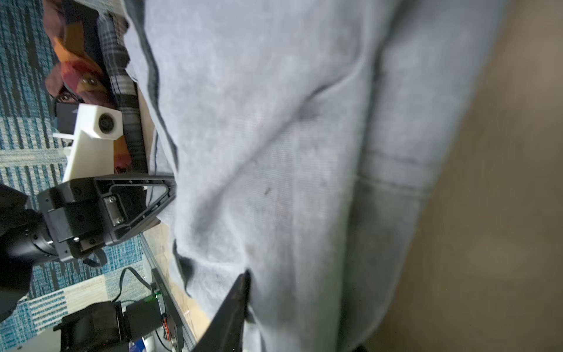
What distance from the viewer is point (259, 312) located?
86 millimetres

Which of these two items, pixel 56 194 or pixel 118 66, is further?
pixel 118 66

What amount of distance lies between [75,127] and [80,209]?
7.9 centimetres

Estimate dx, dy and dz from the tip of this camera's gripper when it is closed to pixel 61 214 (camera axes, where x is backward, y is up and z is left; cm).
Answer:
(-7.7, 1.7, 18.7)

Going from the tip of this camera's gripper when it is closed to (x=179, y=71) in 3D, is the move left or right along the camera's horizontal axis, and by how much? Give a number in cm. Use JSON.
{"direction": "left", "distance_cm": 4.2}

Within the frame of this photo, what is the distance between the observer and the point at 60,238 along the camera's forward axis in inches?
6.75

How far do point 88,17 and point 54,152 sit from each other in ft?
1.15

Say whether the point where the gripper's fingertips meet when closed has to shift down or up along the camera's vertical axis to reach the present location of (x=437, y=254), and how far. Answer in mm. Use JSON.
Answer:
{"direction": "up", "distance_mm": 28}

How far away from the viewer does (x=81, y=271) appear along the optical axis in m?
0.56

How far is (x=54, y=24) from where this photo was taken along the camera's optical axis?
0.31 metres

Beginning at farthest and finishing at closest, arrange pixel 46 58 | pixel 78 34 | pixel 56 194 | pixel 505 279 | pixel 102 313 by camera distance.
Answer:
pixel 46 58, pixel 102 313, pixel 78 34, pixel 56 194, pixel 505 279

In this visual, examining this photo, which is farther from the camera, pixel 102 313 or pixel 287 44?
pixel 102 313

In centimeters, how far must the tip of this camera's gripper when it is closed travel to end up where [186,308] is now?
28.3

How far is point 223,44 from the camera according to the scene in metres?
0.07

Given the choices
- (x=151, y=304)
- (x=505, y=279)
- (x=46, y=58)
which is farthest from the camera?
(x=46, y=58)

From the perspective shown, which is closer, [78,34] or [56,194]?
[56,194]

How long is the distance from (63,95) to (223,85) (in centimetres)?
47.9

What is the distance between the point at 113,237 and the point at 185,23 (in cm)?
20.6

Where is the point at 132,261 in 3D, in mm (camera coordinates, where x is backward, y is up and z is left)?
(-644, -268, 475)

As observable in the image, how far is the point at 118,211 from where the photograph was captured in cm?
19.9

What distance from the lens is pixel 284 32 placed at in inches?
2.01

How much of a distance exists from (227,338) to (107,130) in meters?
0.25

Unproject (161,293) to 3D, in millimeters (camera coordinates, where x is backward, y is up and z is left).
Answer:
(-409, -231, 242)

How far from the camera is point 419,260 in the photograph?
0.206ft

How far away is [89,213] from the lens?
7.41 inches

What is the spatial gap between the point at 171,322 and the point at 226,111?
1.422ft

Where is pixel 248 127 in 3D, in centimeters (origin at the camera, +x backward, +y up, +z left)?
(-6.3, 1.4, 1.0)
